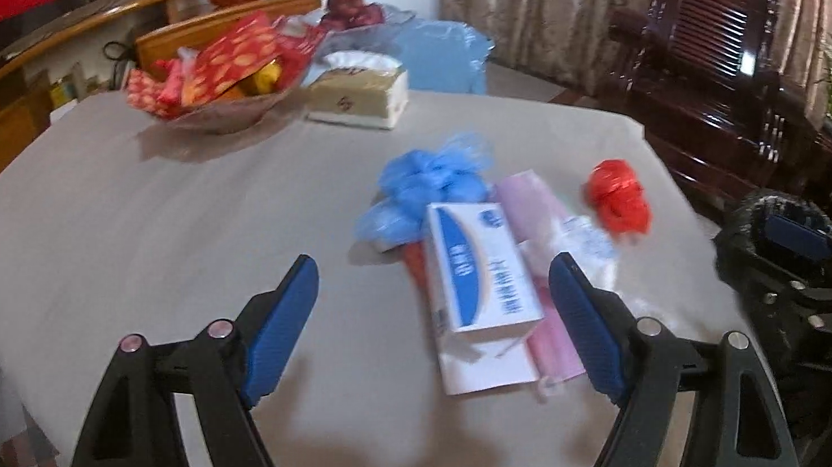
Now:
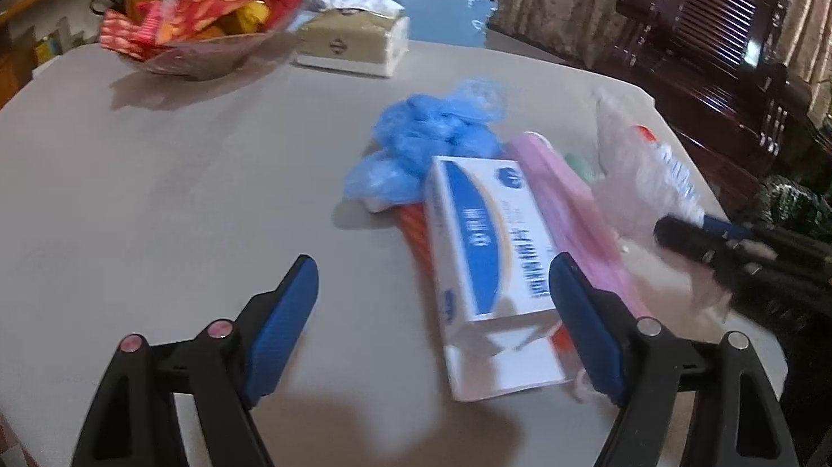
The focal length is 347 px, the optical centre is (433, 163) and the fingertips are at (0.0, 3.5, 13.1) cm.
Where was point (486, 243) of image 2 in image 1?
[469, 273]
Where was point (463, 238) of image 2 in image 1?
[450, 269]
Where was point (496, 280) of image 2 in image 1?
[476, 300]
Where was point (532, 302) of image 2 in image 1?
[506, 317]
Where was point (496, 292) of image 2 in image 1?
[476, 310]
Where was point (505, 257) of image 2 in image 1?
[484, 283]
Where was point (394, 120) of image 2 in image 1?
[395, 174]
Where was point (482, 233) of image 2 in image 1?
[466, 264]
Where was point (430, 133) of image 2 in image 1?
[425, 184]
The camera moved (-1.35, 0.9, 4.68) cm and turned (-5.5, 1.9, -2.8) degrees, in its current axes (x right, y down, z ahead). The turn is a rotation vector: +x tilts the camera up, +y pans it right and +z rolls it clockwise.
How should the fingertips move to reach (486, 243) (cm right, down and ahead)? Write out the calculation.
In image 1: (469, 273)
Lens distortion: small
Corrected for the turn = (469, 273) rotated by (5.5, -1.9, 2.8) degrees = (452, 238)
Disparity in x = 452 - 486 = -34 px
Pixels from centre = 452 - 433 = 19 px
Depth = (focal length * move right - pixels from centre * move ahead) / disparity = (347 * (-1.35) - 19 * 4.68) / (-34) = (-468.45 - 88.92) / (-34) = -557.37 / (-34) = 16.4 cm
Right of the camera ≈ 2.6 cm
Down from the camera ≈ 3.9 cm
Offset = (right, down, depth) - fingertips = (2.6, 3.9, 16.4) - (0.0, 3.5, 13.1) = (2.6, 0.4, 3.3) cm
Between the fingers? no
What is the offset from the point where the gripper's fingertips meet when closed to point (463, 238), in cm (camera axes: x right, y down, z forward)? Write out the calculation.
In image 1: (450, 269)
Lens distortion: small
Corrected for the turn = (450, 269) rotated by (5.5, -1.9, 2.8) degrees = (434, 234)
Disparity in x = 434 - 463 = -29 px
Pixels from centre = 434 - 433 = 1 px
Depth = (focal length * move right - pixels from centre * move ahead) / disparity = (347 * (-1.35) - 1 * 4.68) / (-29) = (-468.45 - 4.68) / (-29) = -473.13 / (-29) = 16.3 cm
Right of the camera = (x - centre x) * depth / focal length = (463 - 433) * 16.3 / 347 = 1.4 cm
Down from the camera = (y - centre y) * depth / focal length = (238 - 163) * 16.3 / 347 = 3.5 cm
Offset = (right, down, depth) - fingertips = (1.4, 3.5, 16.3) - (0.0, 3.5, 13.1) = (1.4, 0.0, 3.2) cm
Between the fingers? no
